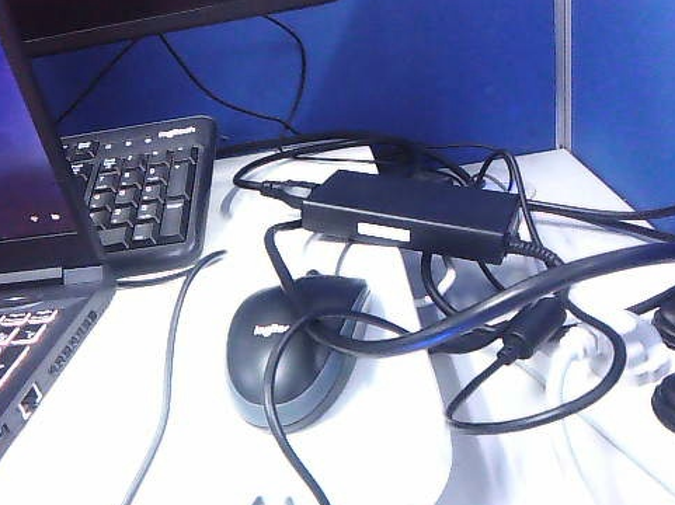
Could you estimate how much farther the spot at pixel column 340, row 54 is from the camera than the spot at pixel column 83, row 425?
approx. 0.313 m
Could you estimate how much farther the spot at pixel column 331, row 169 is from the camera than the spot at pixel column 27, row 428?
approx. 0.247 m
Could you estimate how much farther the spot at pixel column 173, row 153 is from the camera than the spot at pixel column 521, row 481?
approx. 0.208 m
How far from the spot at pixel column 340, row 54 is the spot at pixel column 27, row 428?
approx. 0.433 m
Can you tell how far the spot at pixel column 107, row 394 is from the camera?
approx. 0.304 m
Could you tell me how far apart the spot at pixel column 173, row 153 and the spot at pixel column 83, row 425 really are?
approx. 0.242 m
